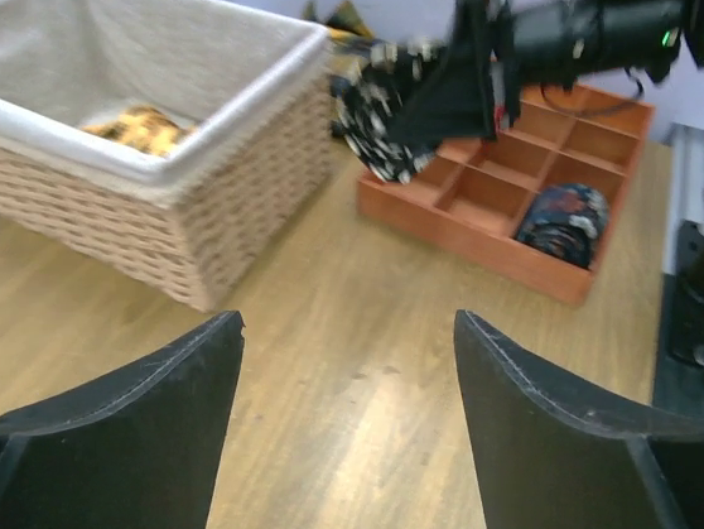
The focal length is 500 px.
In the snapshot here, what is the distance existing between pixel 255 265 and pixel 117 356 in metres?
0.154

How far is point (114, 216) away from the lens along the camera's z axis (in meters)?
0.432

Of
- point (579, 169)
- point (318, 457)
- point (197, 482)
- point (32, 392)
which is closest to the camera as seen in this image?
point (197, 482)

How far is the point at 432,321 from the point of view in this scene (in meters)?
0.477

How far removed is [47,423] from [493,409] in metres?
0.079

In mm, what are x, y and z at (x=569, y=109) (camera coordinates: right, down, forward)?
(303, -216, 673)

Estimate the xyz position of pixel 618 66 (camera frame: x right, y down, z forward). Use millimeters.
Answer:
(182, -135, 328)

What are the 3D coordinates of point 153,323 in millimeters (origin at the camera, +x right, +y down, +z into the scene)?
(-189, 56, 475)

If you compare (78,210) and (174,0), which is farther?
(174,0)

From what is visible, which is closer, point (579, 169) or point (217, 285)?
point (217, 285)

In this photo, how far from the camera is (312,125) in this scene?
53.4 centimetres

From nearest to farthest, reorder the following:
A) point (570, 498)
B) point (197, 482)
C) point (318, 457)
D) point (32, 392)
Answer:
point (570, 498), point (197, 482), point (318, 457), point (32, 392)

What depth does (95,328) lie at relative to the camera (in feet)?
1.544

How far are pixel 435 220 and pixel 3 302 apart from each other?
17.26 inches

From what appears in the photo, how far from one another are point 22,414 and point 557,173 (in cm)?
60.1

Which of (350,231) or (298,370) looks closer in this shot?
(298,370)

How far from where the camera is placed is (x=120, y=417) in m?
0.078

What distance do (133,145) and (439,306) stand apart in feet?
1.245

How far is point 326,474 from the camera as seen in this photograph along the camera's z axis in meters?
0.385

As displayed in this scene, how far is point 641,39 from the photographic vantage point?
12.16 inches

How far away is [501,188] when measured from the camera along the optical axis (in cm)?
55.0

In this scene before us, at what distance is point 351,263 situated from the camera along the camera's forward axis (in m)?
0.524

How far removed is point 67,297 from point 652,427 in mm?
539
